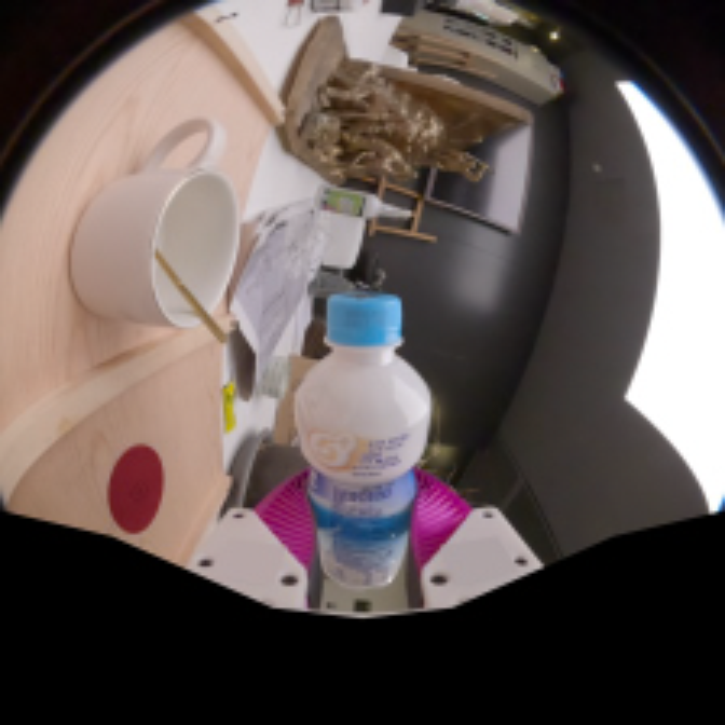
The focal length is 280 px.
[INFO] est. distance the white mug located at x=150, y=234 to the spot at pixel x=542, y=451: 266 cm
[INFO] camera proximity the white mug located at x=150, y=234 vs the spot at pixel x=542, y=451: the white mug located at x=150, y=234
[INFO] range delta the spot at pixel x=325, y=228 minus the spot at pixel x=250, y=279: 38 cm
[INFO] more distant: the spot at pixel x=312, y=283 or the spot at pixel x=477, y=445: the spot at pixel x=477, y=445
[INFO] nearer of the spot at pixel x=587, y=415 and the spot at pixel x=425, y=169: the spot at pixel x=587, y=415
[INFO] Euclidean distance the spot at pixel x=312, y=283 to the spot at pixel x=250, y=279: 46 cm
